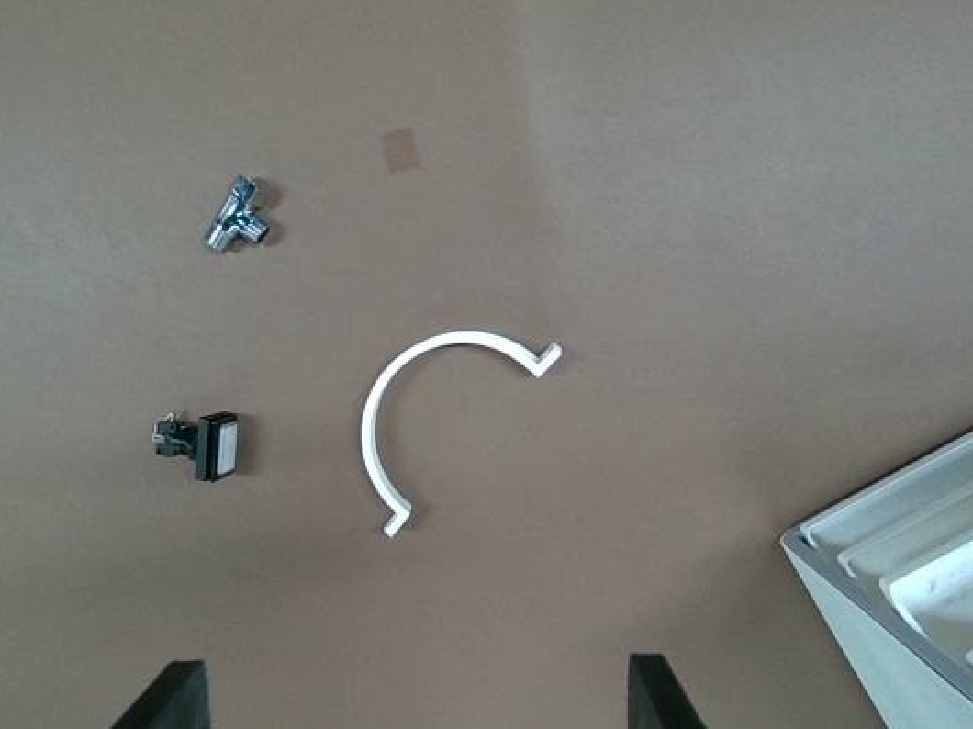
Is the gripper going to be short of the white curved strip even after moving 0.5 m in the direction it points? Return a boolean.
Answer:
false
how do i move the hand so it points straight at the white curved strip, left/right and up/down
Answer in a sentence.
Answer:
That's 0.007 m to the right and 0.077 m up.
